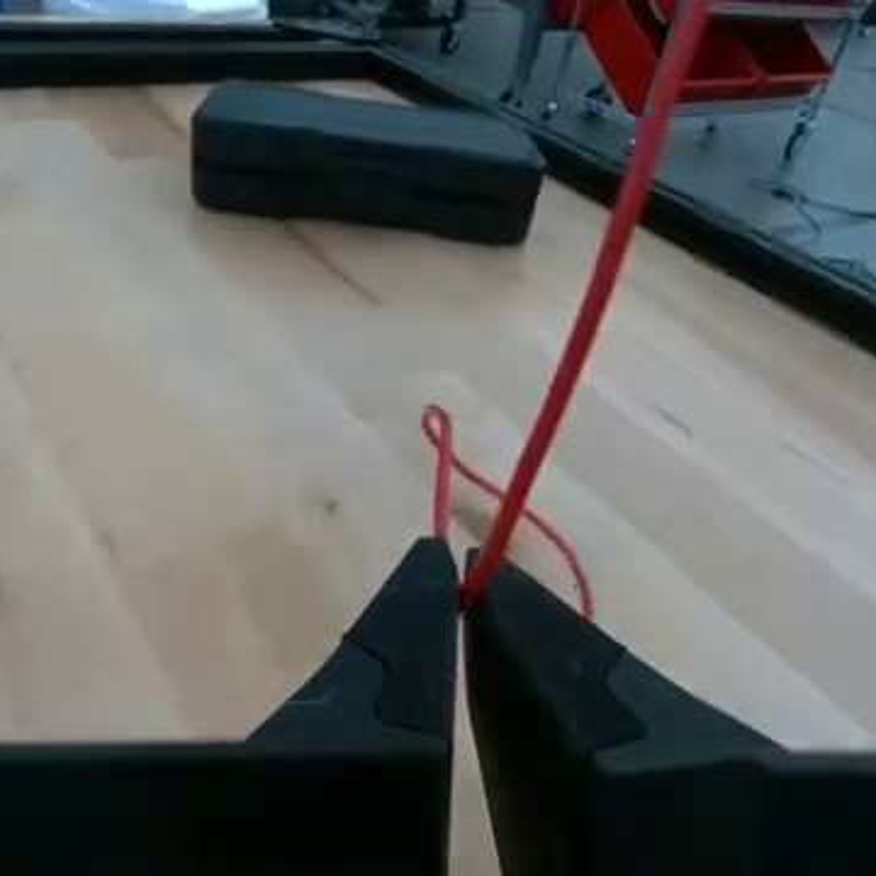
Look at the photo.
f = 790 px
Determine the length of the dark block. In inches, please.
6.1 inches
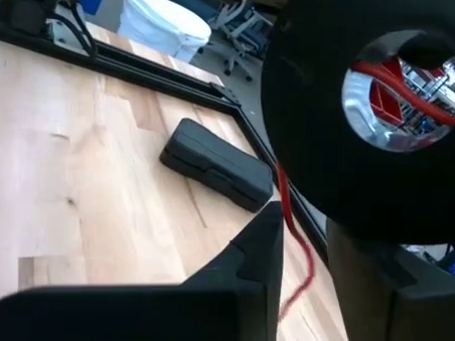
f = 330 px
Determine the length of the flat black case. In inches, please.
6.1 inches
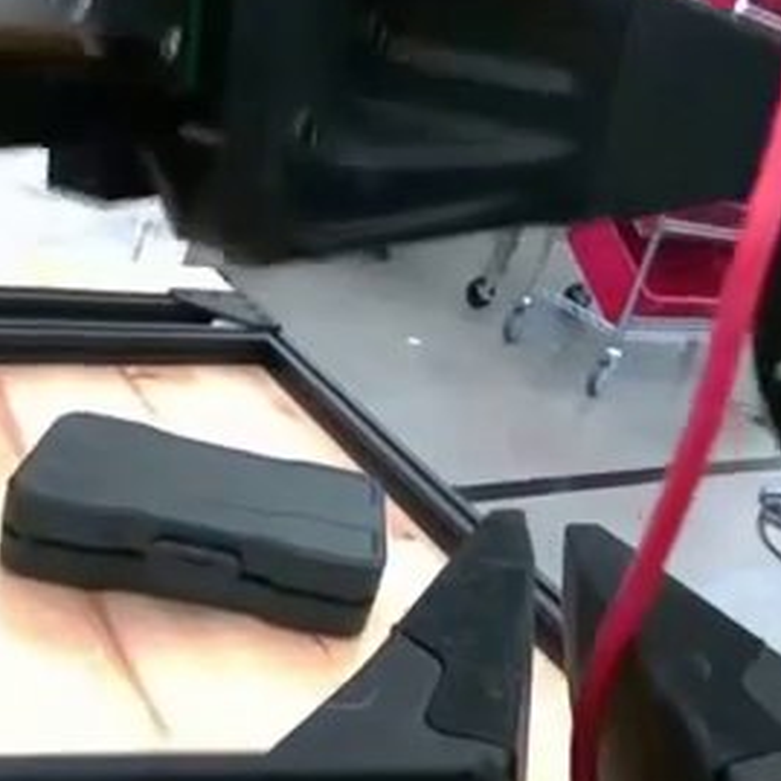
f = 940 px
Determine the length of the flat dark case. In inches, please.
6.1 inches
